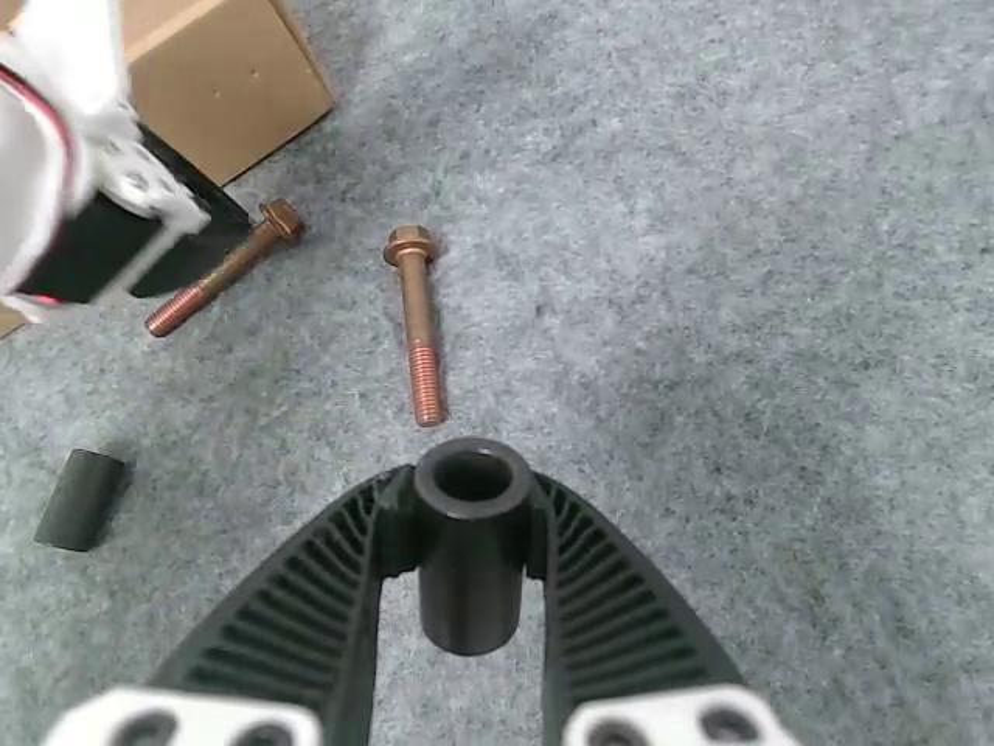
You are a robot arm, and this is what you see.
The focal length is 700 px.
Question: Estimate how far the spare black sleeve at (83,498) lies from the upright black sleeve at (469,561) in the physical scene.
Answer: around 7.4 in

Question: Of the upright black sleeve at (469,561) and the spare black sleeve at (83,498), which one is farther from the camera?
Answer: the spare black sleeve

